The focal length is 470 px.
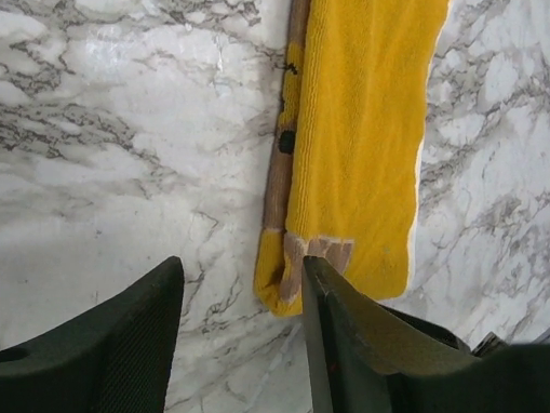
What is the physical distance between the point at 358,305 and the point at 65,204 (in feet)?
0.439

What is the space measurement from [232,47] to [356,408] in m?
0.191

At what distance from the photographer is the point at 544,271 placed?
24.11 inches

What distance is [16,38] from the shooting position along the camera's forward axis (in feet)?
0.537

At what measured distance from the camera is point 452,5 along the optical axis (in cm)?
35.1

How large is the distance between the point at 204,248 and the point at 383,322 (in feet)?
0.508

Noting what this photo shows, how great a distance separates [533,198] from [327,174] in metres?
0.377

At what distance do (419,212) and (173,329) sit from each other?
0.285 meters

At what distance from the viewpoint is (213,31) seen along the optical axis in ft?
0.713

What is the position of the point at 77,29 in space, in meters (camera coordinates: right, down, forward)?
(-0.076, -0.068, 0.177)

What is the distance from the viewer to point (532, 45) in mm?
460

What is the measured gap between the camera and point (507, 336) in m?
0.565

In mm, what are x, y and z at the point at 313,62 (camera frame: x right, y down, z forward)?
(20, -74, 242)

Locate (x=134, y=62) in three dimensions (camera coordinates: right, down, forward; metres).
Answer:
(-0.059, -0.060, 0.194)

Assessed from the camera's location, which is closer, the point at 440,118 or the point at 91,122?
the point at 91,122

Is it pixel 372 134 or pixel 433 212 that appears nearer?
pixel 372 134

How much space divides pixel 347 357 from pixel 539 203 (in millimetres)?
562

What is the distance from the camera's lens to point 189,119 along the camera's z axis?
217 mm

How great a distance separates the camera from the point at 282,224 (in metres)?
0.260

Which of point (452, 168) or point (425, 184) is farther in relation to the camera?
point (452, 168)

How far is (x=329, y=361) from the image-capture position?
0.097m

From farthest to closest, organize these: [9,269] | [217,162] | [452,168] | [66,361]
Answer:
[452,168], [217,162], [9,269], [66,361]

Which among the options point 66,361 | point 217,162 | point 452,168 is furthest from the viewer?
point 452,168
